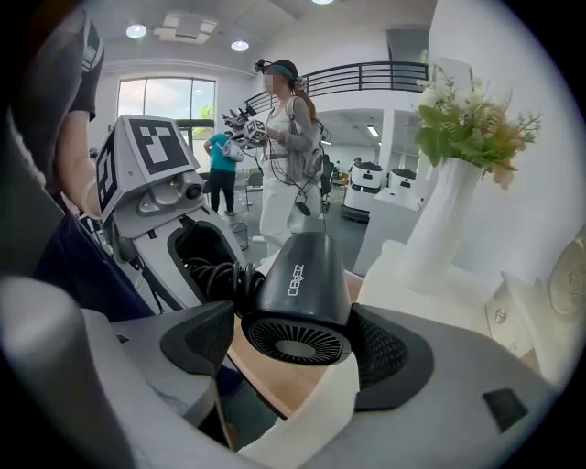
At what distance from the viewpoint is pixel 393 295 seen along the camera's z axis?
0.659 feet

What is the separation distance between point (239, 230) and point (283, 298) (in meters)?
1.54

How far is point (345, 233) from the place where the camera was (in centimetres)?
213.0

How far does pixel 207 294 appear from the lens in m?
0.10

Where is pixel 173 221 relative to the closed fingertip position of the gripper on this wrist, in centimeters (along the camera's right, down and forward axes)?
(-10.7, -6.5, 0.1)

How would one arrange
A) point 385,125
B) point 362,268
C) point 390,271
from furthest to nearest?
point 385,125, point 362,268, point 390,271

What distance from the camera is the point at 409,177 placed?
1.64 metres

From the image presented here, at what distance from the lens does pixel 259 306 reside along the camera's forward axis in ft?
0.24

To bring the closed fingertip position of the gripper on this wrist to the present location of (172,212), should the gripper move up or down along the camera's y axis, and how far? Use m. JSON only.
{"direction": "up", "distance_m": 0.073}

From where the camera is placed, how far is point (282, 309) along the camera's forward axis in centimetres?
8.0

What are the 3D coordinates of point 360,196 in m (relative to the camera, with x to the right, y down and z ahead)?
(1.190, -0.653, 2.249)

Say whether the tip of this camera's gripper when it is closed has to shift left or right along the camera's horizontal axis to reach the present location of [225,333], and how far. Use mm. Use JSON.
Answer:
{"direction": "left", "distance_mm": 42}

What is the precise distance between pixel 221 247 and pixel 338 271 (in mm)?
133

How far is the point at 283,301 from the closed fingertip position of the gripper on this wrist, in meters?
0.02

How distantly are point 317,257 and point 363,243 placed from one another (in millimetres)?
1204

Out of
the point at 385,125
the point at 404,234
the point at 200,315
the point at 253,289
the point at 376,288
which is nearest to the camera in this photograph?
the point at 200,315

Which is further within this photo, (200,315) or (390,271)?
(390,271)

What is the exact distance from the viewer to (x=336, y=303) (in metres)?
0.08

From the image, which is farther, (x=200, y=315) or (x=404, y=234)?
(x=404, y=234)

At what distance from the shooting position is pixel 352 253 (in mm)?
1686

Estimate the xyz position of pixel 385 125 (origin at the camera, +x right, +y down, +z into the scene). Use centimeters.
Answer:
(187.6, -216.9, 204.4)

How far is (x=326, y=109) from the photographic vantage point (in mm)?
2643

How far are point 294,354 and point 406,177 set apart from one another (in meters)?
2.55

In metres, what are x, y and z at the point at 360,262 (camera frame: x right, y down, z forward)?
(0.644, 0.277, 1.226)

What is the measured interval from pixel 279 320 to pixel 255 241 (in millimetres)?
1770

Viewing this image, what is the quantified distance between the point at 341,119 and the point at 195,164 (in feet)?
13.74

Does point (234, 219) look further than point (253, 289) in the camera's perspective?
Yes
